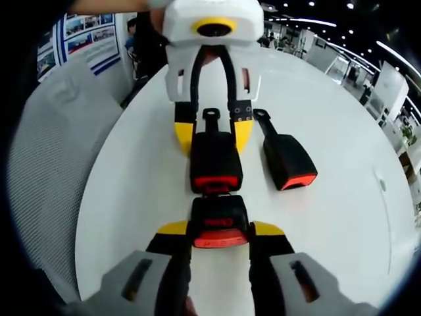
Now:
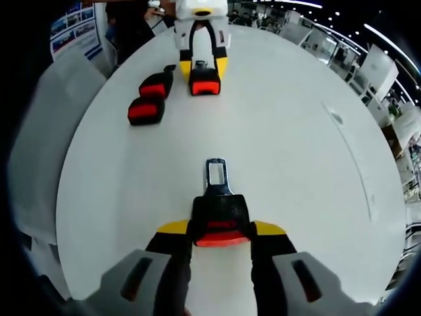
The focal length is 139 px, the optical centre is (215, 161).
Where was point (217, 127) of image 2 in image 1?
[306, 243]
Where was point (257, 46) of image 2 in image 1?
[301, 80]
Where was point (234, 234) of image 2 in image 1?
moved
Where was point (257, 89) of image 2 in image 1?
[332, 167]
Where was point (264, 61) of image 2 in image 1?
[319, 109]
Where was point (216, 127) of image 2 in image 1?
[306, 243]
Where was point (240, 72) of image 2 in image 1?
[310, 134]
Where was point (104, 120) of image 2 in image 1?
[126, 203]
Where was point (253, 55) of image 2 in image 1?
[306, 98]
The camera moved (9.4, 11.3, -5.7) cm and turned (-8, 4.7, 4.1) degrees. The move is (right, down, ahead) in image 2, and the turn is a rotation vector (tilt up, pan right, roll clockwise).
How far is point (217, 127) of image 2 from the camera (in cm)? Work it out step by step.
Same point in image 1: (306, 243)
Lens distortion: too large to triangulate
Depth by eye: about 18.5 cm
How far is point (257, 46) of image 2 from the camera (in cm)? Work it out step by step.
Same point in image 1: (301, 80)
Lens distortion: too large to triangulate
Depth by eye: about 43.5 cm
